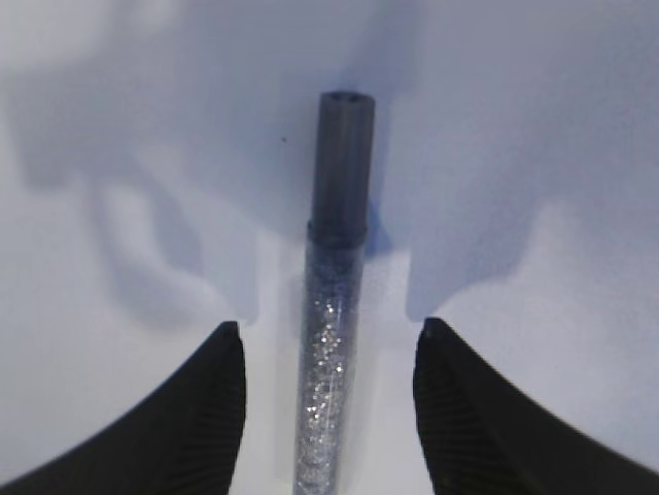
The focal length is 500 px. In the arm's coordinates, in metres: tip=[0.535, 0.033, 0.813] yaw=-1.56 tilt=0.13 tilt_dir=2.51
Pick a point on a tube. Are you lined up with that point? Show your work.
Tube: pixel (332, 392)
Going straight down, the gripper lands at: (328, 318)
Gap right in the picture ≈ 0.001 m
Gap up in the picture ≈ -0.025 m
Picture right, in the arm's axes = (cos(yaw), sin(yaw)) = (cos(-1.56), sin(-1.56)) = (0.011, -1.000)
Picture up, in the arm's axes = (-sin(yaw), cos(yaw)) = (1.000, 0.011)
Move = gap right × picture right + gap up × picture up = 0.001 × (0.011, -1.000) + (-0.025) × (1.000, 0.011) = (-0.025, -0.001) m
New position = tip + move = (0.535, 0.033) + (-0.025, -0.001) = (0.510, 0.032) m
Distance to move = √((-0.025)² + (-0.001)²) = 0.025 m
Lined up (within 0.02 m)? 0.025 ≥ 0.02, so no
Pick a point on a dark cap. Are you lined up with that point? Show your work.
Dark cap: pixel (340, 166)
Going straight down, the gripper lands at: (328, 318)
Gap right in the picture ≈ 0.001 m
Gap up in the picture ≈ 0.039 m
Picture right, in the arm's axes = (cos(yaw), sin(yaw)) = (cos(-1.56), sin(-1.56)) = (0.011, -1.000)
Picture up, in the arm's axes = (-sin(yaw), cos(yaw)) = (1.000, 0.011)
Move = gap right × picture right + gap up × picture up = 0.001 × (0.011, -1.000) + 0.039 × (1.000, 0.011) = (0.039, -0.001) m
New position = tip + move = (0.535, 0.033) + (0.039, -0.001) = (0.574, 0.032) m
Distance to move = √(0.039² + (-0.001)²) = 0.039 m
Lined up (within 0.02 m)? 0.039 ≥ 0.02, so no
